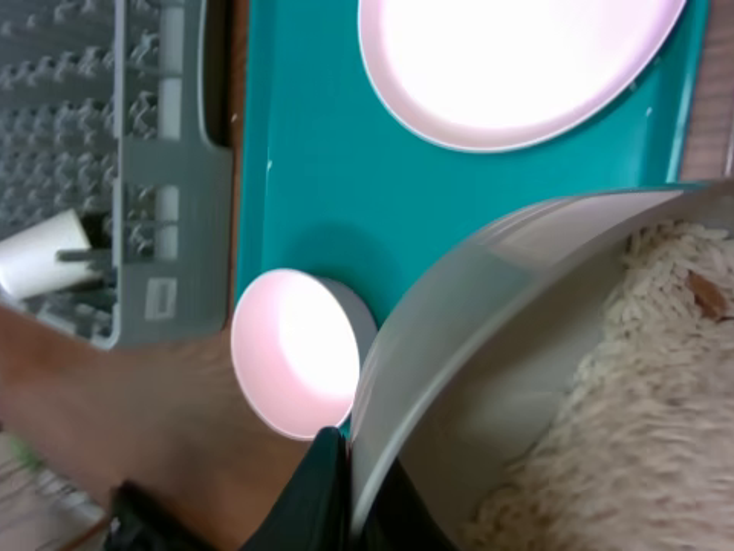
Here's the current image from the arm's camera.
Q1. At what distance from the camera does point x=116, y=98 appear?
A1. Somewhere near 34.9 cm.

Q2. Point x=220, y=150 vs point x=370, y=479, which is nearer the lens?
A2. Going with point x=370, y=479.

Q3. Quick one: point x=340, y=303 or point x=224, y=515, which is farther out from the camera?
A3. Point x=224, y=515, I'd say.

